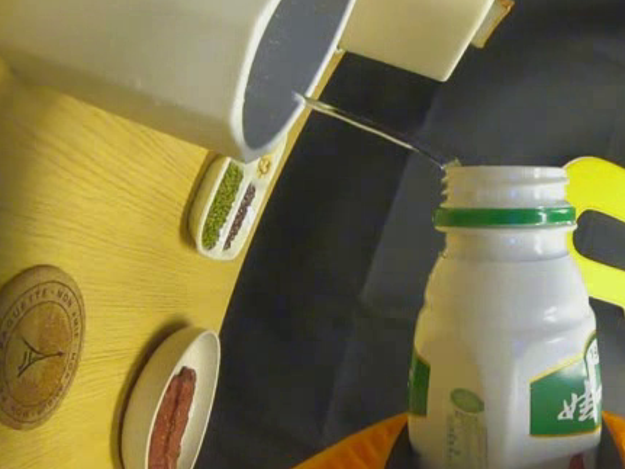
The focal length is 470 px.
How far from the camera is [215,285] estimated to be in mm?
576

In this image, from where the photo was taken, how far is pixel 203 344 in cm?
46.7

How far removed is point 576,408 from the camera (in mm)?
96

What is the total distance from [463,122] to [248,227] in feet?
1.690

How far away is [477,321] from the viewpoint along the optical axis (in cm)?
10.3

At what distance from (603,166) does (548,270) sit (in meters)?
0.950

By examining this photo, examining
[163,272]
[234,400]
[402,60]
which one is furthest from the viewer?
[234,400]

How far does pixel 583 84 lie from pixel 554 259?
102.7 centimetres

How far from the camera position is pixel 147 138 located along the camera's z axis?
0.305 meters

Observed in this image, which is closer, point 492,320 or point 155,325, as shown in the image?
point 492,320

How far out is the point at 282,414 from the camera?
0.787m

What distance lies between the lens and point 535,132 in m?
0.861

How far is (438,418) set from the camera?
111 mm

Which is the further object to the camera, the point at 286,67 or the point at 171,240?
the point at 171,240

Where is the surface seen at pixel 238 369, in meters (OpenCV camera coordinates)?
(-0.143, 0.257, 0.793)

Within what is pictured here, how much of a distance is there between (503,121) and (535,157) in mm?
107

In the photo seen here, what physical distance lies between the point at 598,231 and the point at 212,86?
94.0 cm

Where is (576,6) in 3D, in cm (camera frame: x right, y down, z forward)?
(59.6, -67.3, 92.9)

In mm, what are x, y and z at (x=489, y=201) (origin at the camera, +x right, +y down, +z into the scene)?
(41, -9, 106)

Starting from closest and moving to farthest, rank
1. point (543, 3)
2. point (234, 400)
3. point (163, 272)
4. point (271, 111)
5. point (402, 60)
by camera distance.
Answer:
point (271, 111) → point (163, 272) → point (402, 60) → point (234, 400) → point (543, 3)

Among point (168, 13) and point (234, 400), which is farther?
point (234, 400)

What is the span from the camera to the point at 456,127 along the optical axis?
2.800ft

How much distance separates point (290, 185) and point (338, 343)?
31.6 cm
